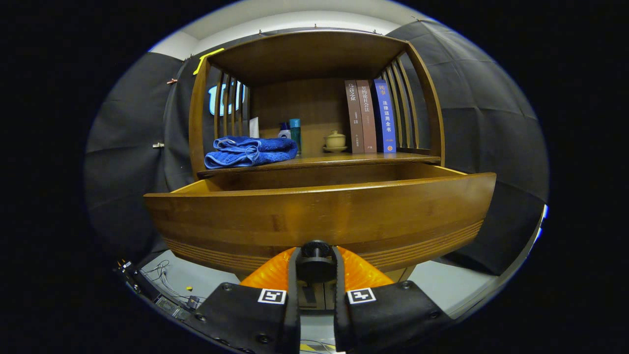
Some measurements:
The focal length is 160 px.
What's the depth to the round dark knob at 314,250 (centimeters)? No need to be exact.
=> 13 centimeters.
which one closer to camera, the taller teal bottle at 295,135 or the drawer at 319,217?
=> Pretty sure it's the drawer.
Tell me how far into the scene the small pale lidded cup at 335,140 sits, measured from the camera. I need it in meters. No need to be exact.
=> Roughly 0.49 meters.
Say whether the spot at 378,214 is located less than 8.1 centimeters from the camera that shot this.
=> no
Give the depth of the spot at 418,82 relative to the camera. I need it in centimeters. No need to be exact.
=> Maybe 64 centimeters.
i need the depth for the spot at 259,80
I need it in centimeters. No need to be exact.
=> About 47 centimeters from the camera.
